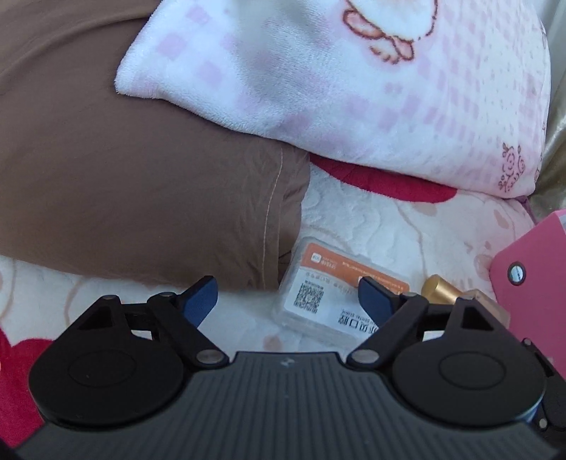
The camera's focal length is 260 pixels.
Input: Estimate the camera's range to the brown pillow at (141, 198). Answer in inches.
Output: 5.2 in
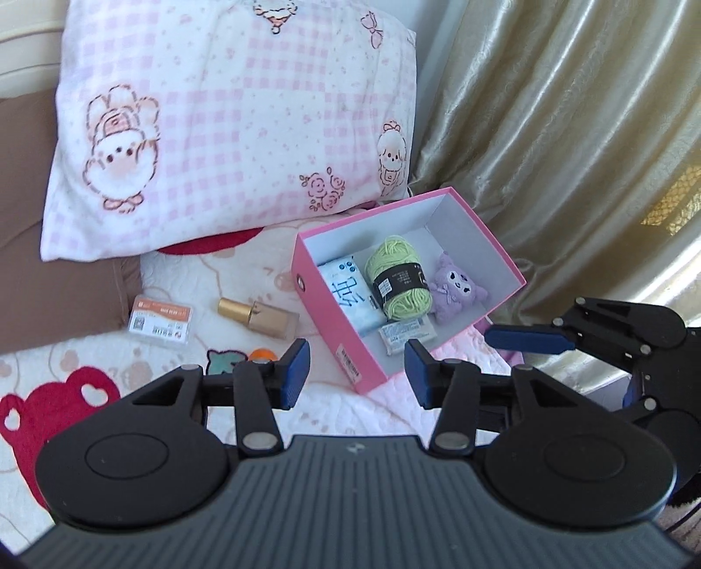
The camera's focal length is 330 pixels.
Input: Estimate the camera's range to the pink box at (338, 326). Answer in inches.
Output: 15.2 in
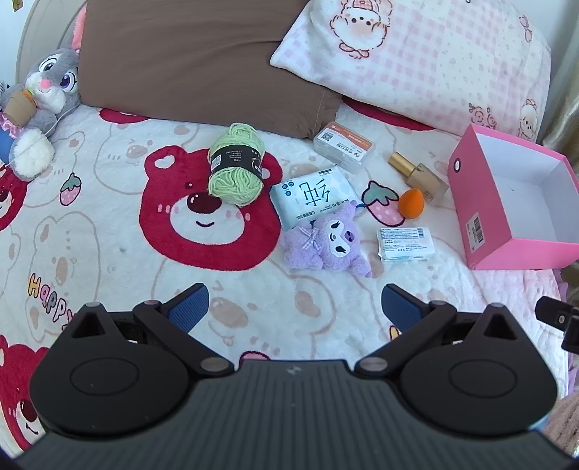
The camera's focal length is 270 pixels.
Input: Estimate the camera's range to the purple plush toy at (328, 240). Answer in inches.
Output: 13.1 in
